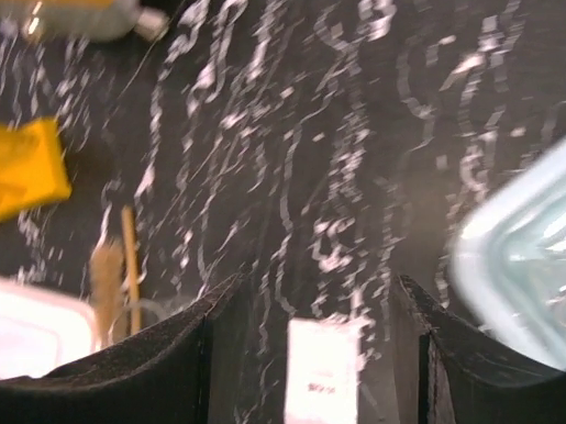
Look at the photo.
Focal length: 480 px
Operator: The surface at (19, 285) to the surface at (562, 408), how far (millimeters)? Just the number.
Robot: 551
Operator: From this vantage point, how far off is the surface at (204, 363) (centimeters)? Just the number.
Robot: 9.6
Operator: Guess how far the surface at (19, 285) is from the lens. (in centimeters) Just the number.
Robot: 50.6
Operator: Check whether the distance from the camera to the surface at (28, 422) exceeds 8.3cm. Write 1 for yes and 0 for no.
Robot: 0
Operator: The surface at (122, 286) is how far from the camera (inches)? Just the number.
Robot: 17.9
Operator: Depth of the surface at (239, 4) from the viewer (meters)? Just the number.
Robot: 0.432
